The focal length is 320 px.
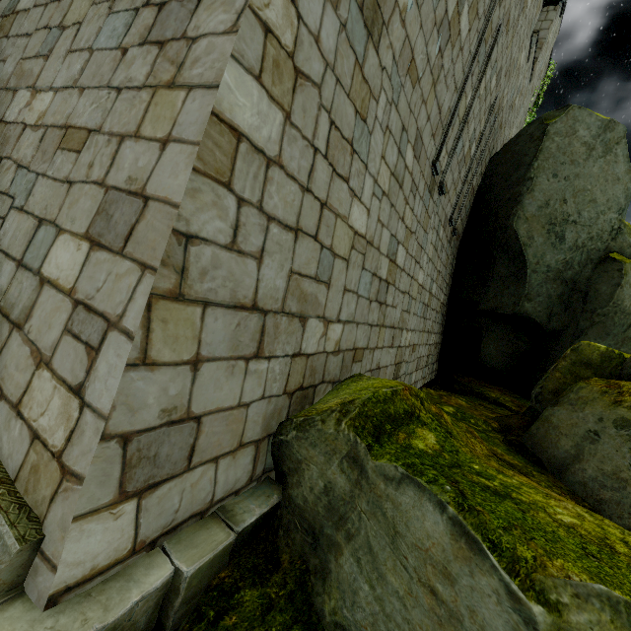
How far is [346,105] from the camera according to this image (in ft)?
9.70

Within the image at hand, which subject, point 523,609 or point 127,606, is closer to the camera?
point 523,609

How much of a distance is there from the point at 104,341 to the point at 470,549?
6.59ft

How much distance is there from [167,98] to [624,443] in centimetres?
487

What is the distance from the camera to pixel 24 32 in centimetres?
351

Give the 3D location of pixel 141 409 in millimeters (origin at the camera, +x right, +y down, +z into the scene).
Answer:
(-913, 494, 1655)

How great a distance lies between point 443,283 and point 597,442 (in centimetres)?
727

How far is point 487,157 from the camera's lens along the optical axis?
34.9ft

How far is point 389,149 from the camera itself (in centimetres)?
411

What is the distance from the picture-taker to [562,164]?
8.83 meters

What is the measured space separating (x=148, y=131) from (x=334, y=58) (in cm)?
170

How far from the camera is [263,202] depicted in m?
2.21

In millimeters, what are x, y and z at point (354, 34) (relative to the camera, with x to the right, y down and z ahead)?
(353, -2551, 2859)

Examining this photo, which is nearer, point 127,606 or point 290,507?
point 127,606

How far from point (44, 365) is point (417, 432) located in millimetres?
2512

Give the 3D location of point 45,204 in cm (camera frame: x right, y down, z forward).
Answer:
(-198, -81, 231)

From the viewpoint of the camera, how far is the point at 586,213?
898cm

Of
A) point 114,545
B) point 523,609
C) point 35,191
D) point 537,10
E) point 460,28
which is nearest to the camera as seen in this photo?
point 523,609

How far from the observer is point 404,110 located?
4340mm

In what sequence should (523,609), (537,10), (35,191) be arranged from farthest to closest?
(537,10) > (35,191) > (523,609)

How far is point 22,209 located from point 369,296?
3.62 m

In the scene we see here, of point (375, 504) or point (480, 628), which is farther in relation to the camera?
point (375, 504)

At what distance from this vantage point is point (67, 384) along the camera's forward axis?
1.71 metres
